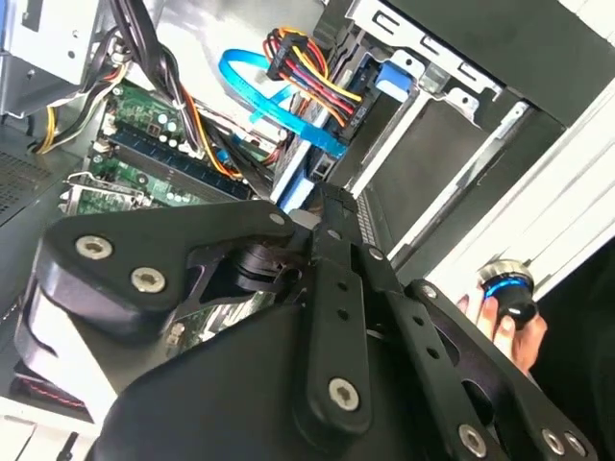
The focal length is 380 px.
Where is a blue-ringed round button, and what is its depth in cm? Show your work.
Position in the image: (506, 289)
Edges: (502, 259), (515, 324)
Size in pixels = sqrt((515 - 502)^2 + (324 - 259)^2) = 66 px
Real size: about 7.5 cm
Distance from the camera = focal length * real size / size in pixels = 380 * 7.5 / 66 = 43.2 cm
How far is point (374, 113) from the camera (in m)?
0.202
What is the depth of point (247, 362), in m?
0.068
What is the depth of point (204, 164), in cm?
35.3
